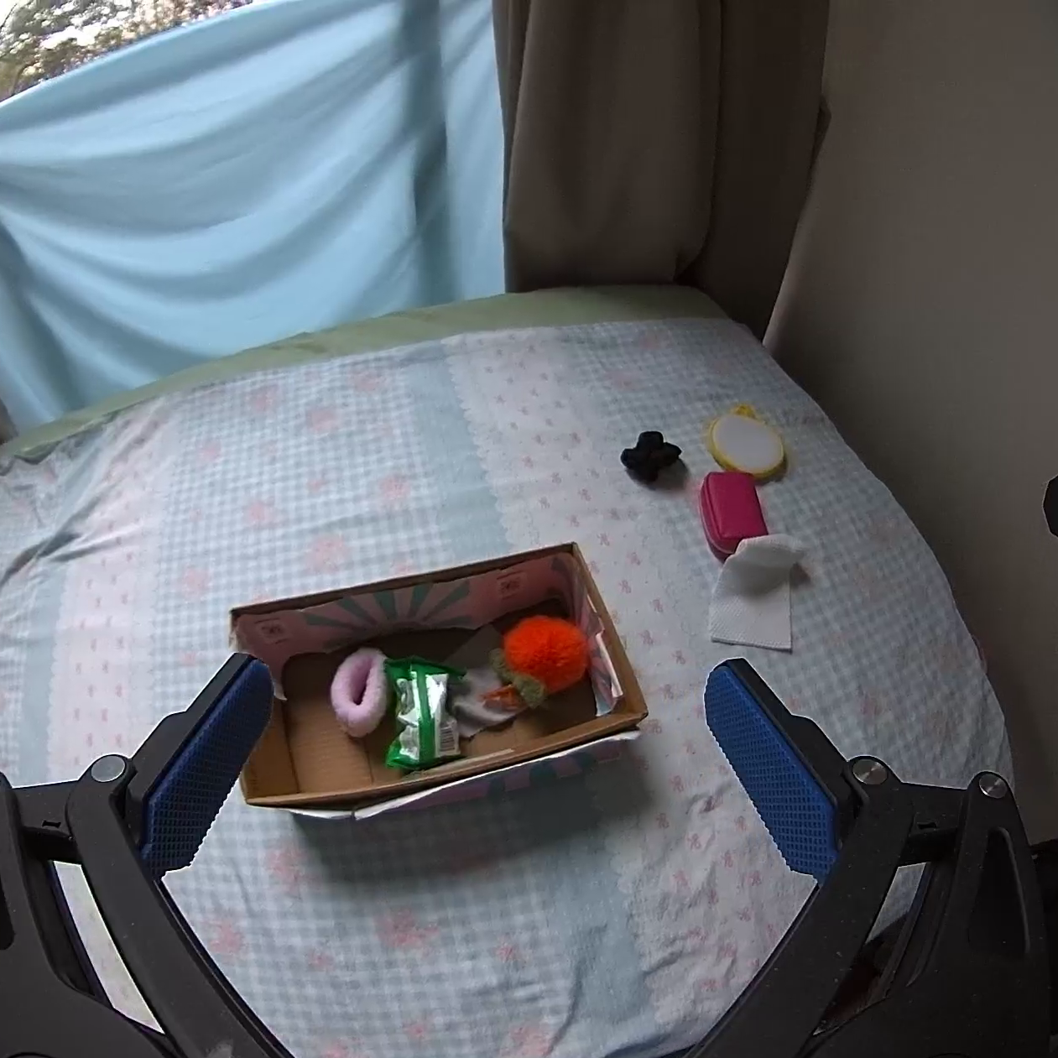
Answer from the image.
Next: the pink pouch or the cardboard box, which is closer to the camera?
The cardboard box
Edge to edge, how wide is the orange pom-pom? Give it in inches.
3.0 in
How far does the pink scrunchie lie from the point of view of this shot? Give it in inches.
16.9 in
